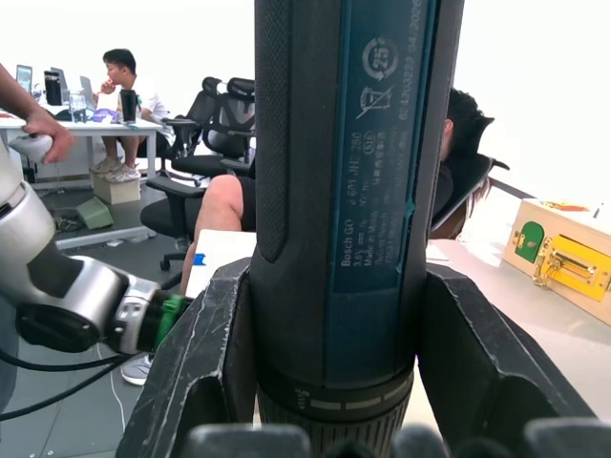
farther from camera: the point at (578, 430) than the point at (348, 355)?
No.
farther from camera: the point at (287, 391) than the point at (68, 335)?
No.
Work out how far the point at (340, 187) is from the camera's viewpoint.
Approximately 62 millimeters.
Not the pixel distance, the real one: how far is the point at (432, 310) from the point at (340, 187)?
Approximately 34 millimeters.
does the point at (432, 310) sit further than 150 millimeters away from the lens
No.
What depth would a depth sensor at the camera report for the point at (378, 395)?
Approximately 78 millimeters.
How far apart, point to point, are the point at (578, 430) and the point at (378, 395)?
Approximately 36 millimeters.
